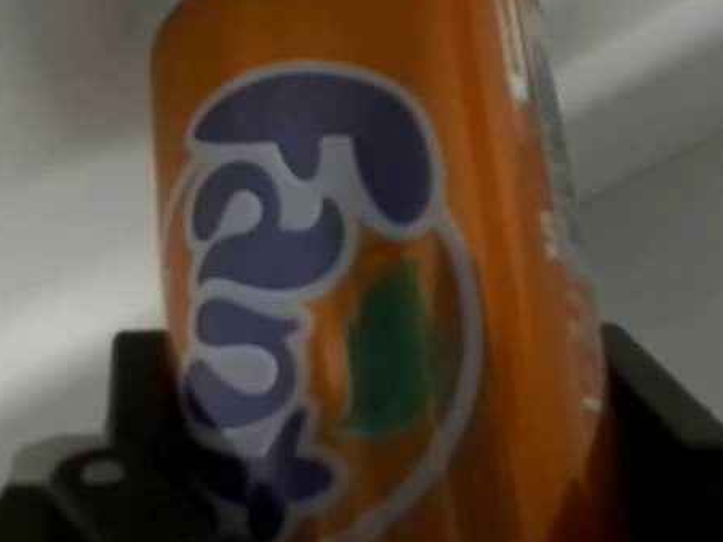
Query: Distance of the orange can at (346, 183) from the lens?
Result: Seen from the camera, the orange can at (346, 183) lies at a depth of 0.139 m.
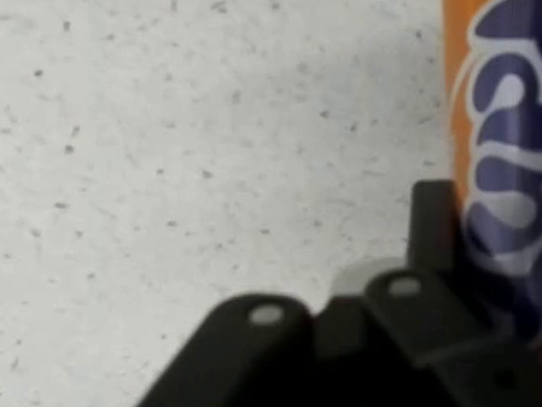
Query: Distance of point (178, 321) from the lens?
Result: Seen from the camera, point (178, 321) lies at a depth of 0.276 m.
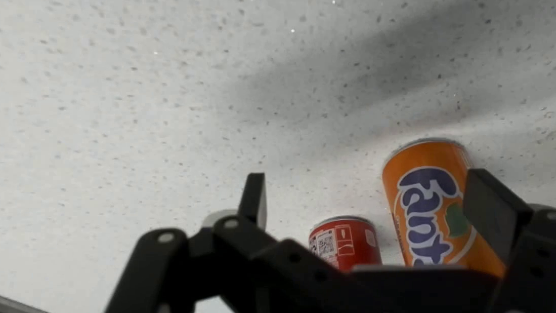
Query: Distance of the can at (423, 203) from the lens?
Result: Seen from the camera, the can at (423, 203) lies at a depth of 0.207 m.
